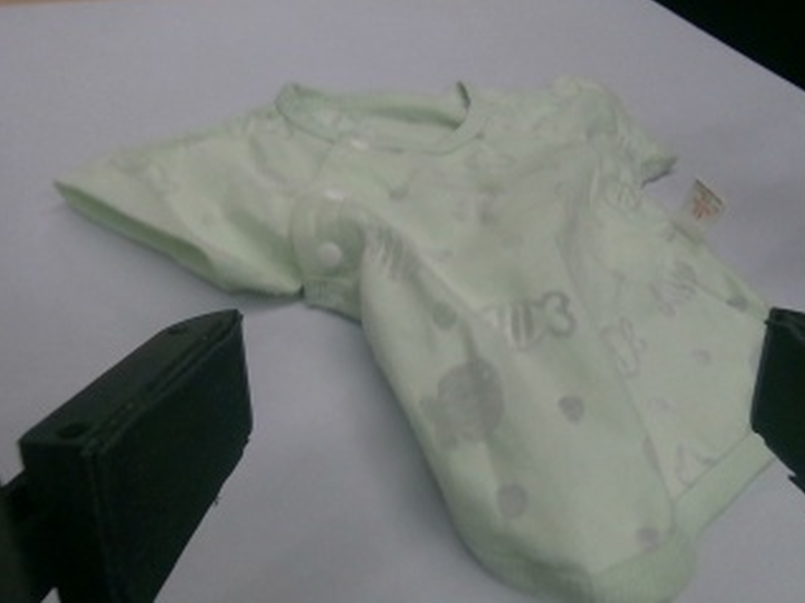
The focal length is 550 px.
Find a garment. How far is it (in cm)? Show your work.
Location: (456, 221)
Edges: (278, 94), (737, 493)
Span in pixels = √((737 - 278)² + (493 - 94)²) = 608 px
Actual span ≈ 27.0 cm
Distance from the camera = focal length × actual span / span in pixels = 550 × 27.0 / 608 = 24.4 cm
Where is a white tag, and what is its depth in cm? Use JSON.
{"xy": [702, 211], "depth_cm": 29.7}
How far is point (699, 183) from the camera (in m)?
0.320
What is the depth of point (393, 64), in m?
0.334
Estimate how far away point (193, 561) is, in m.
0.139
